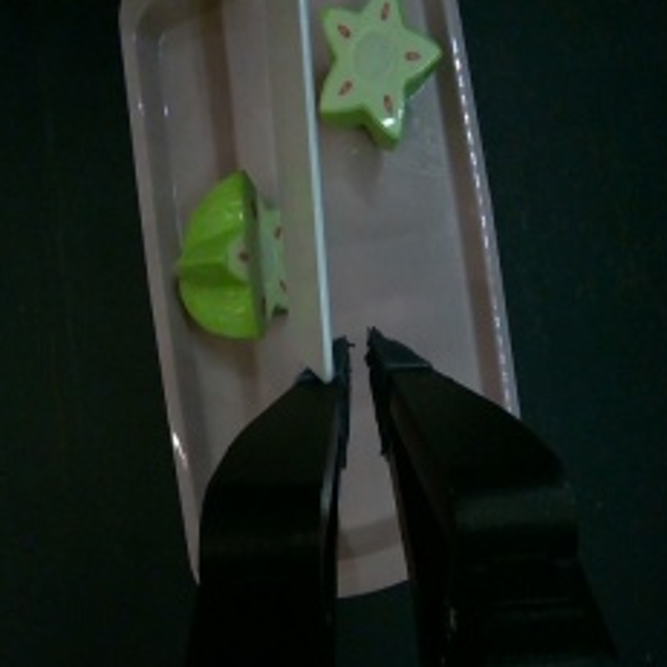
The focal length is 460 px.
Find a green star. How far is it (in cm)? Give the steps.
Position in the image: (379, 62)
Endpoints: (328, 37), (419, 82)
Size in the image = sqrt((419 - 328)^2 + (82 - 37)^2) = 102 px
True size ≈ 3.7 cm
Distance = focal length * true size / size in the image = 460 * 3.7 / 102 = 16.7 cm
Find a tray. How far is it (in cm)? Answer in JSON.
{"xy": [411, 246], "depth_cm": 20.0}
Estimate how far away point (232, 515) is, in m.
0.071
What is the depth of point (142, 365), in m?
0.200
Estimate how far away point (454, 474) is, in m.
0.074
